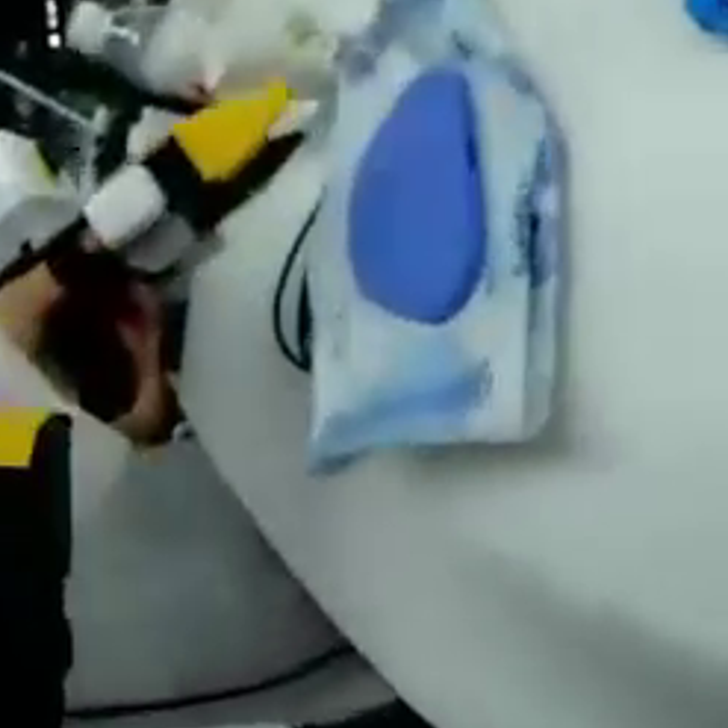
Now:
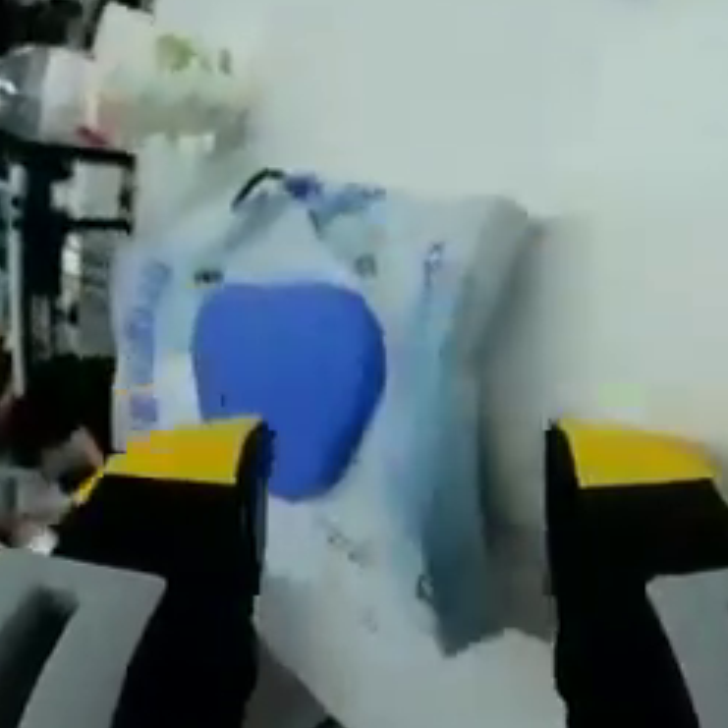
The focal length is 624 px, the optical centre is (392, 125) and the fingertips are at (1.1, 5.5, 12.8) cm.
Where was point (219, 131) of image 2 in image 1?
[321, 102]
